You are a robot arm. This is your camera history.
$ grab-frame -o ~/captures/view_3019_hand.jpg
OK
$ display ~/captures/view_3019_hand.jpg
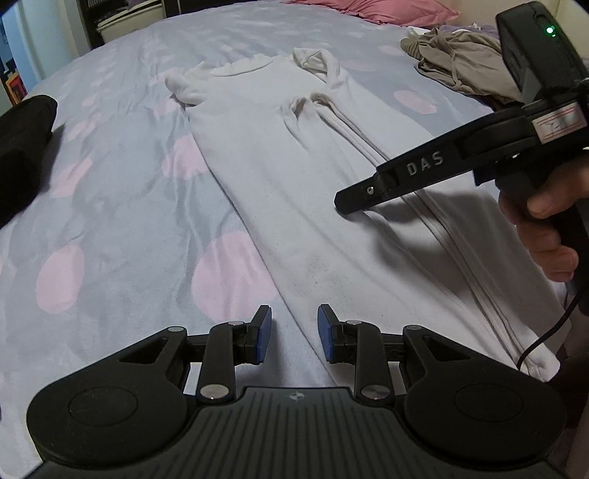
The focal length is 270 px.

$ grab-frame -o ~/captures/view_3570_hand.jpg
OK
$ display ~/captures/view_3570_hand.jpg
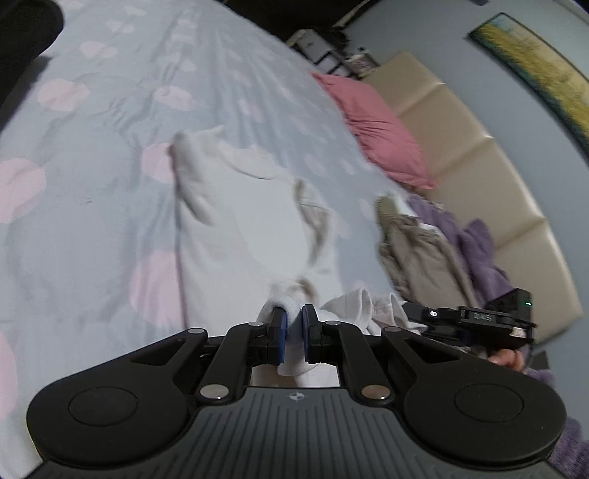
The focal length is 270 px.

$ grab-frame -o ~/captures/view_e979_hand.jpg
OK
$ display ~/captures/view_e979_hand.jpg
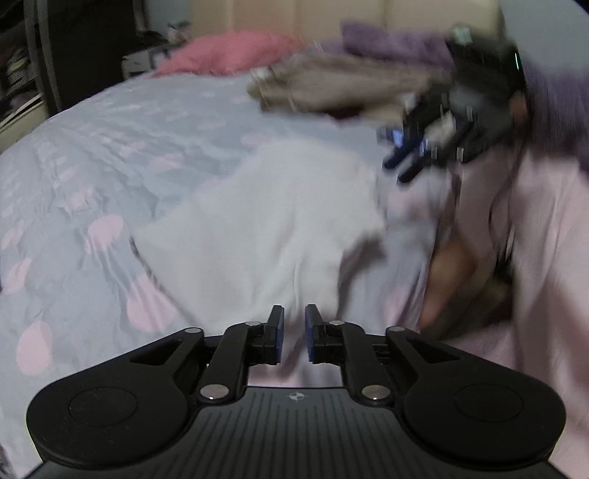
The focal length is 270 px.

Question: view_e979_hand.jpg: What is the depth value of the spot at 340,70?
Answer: 58.0 centimetres.

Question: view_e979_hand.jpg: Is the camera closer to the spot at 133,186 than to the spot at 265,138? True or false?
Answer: True.

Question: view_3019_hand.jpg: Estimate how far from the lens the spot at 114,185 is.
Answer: 24.5 centimetres.

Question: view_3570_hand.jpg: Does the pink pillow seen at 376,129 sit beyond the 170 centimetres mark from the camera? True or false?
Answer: False.

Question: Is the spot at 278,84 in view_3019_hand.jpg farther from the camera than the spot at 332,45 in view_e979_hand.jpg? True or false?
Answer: False.

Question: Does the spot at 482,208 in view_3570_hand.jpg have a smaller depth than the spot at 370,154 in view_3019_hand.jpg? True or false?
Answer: False.

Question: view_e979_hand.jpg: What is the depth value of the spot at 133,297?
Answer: 24.8 centimetres.

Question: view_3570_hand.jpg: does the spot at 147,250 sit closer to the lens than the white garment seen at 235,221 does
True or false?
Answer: True.

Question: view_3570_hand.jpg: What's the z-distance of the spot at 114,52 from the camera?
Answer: 28.6 centimetres.

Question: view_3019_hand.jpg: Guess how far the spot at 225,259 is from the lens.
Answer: 20.0 centimetres.

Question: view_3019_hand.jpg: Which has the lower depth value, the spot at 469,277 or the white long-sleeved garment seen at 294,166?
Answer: The spot at 469,277.

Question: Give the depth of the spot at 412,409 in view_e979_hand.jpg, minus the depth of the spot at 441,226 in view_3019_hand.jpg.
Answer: -16.0 centimetres.

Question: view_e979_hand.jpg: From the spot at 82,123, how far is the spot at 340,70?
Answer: 89.0 centimetres.

